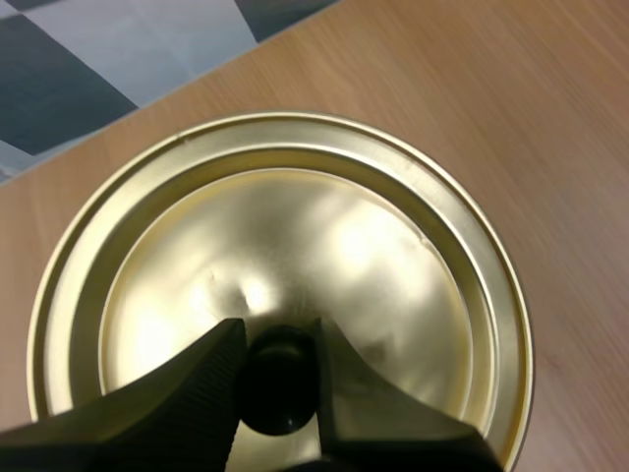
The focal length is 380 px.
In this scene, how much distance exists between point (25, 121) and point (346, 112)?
0.35m

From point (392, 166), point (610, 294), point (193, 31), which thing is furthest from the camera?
point (193, 31)

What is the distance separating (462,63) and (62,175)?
367 millimetres

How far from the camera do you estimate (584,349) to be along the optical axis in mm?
228

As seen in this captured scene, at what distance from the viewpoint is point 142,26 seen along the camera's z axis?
0.32m

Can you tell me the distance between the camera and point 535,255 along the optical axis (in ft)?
0.81

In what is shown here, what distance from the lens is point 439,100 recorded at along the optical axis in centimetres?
29.2

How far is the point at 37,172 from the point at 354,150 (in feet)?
1.18

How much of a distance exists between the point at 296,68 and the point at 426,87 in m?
0.11

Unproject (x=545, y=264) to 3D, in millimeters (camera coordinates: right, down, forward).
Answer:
(145, 19, 245)

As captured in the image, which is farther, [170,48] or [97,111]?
[97,111]

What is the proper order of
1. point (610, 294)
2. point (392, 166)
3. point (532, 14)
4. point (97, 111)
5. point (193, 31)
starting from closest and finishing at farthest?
point (392, 166)
point (610, 294)
point (532, 14)
point (193, 31)
point (97, 111)

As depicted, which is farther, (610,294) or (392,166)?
(610,294)

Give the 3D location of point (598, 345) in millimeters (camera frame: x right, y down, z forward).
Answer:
(166, 66, 226)

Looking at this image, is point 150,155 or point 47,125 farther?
point 47,125

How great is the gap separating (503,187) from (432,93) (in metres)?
0.09

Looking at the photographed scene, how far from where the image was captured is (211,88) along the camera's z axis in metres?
0.34

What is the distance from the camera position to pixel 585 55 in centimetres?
27.6

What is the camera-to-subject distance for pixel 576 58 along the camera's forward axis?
0.910ft

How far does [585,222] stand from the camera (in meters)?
0.25

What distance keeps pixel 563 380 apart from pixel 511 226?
98mm

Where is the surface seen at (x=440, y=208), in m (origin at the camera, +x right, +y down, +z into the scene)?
(0.044, -0.010, 0.141)

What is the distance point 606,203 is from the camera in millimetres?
247
